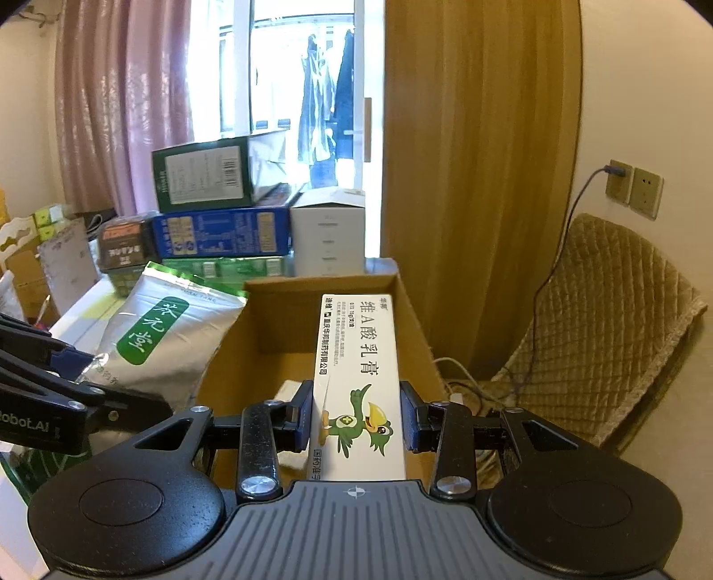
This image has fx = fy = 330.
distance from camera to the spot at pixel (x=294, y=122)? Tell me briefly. The range from the camera to the spot at pixel (x=294, y=122) is 1849 millimeters.
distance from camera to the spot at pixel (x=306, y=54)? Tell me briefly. The range from the camera to the spot at pixel (x=306, y=54) is 1639 millimeters.
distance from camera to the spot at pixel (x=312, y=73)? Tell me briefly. The range from the camera to the spot at pixel (x=312, y=73) is 1698 millimeters.
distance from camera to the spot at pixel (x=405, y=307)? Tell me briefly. The range from the camera to the spot at pixel (x=405, y=307) is 406 millimeters.
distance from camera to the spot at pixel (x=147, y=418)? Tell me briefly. The range from the camera to the spot at pixel (x=147, y=418) is 121 millimeters.
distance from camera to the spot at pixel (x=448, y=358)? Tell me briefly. The range from the camera to the spot at pixel (x=448, y=358) is 958 millimeters.
